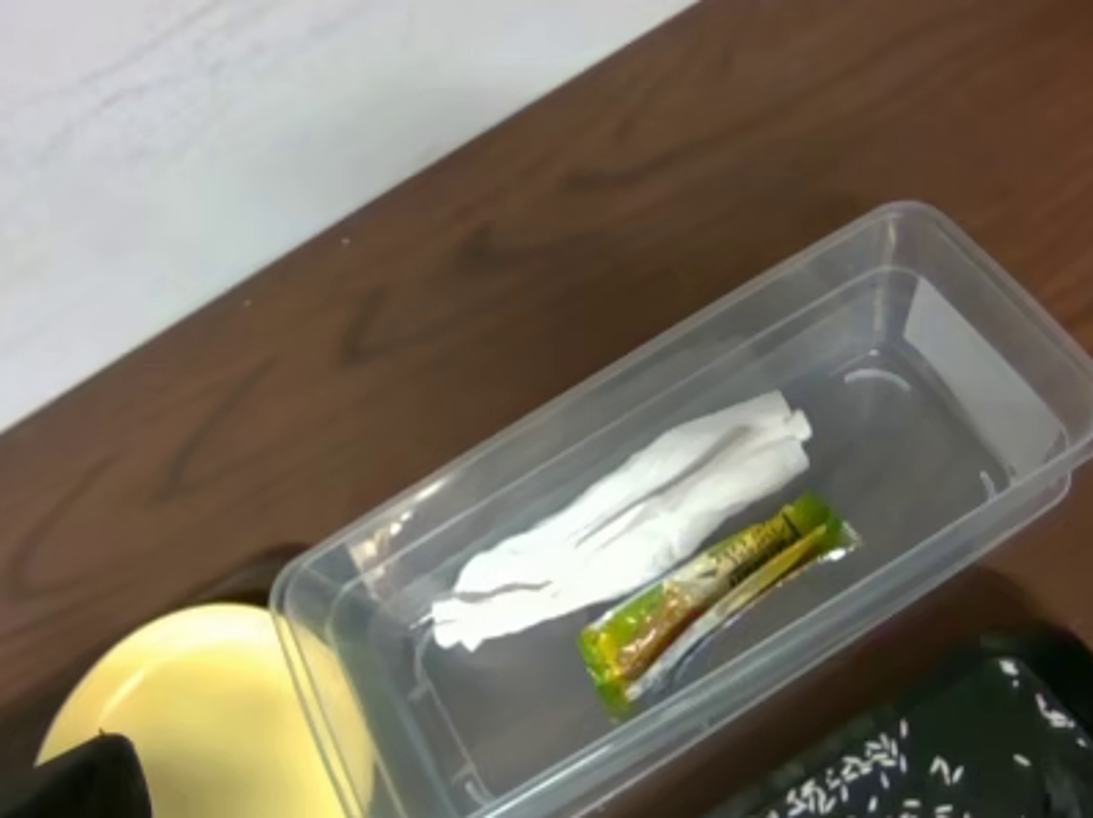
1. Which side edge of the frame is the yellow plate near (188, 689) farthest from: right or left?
Right
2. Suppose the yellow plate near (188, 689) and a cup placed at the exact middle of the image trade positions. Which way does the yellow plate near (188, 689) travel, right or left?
Right
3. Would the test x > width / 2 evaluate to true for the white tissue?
Yes
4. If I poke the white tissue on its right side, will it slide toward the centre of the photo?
Yes
